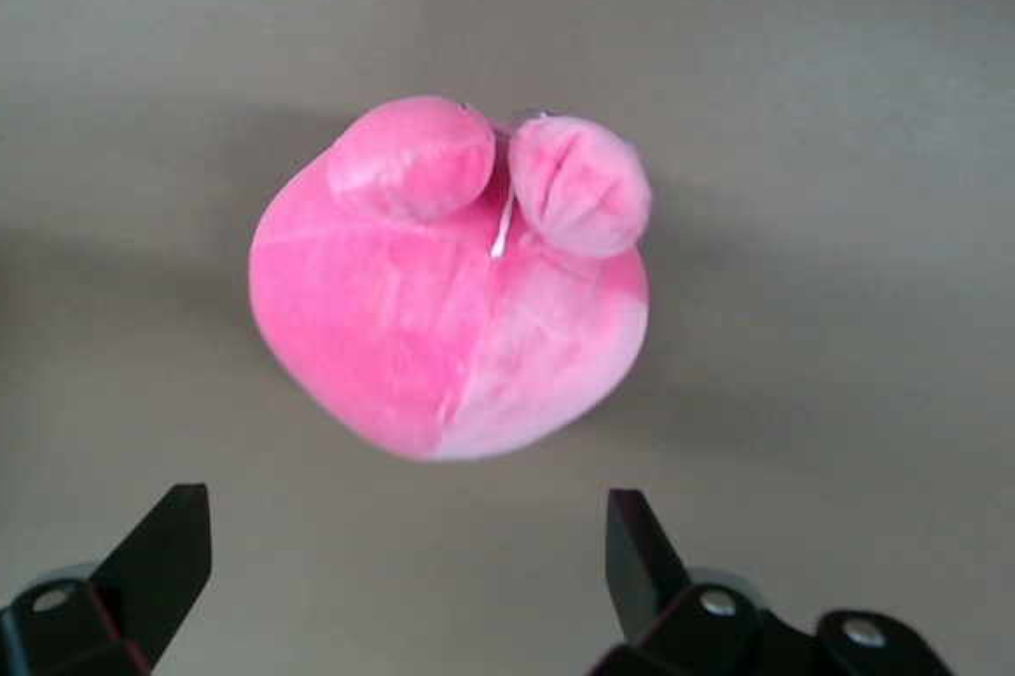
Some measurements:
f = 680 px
Width of the toy at (449,292) please. 17.6 cm
Along the viewing direction, how far away is the toy at (449,292)? 25.2 cm
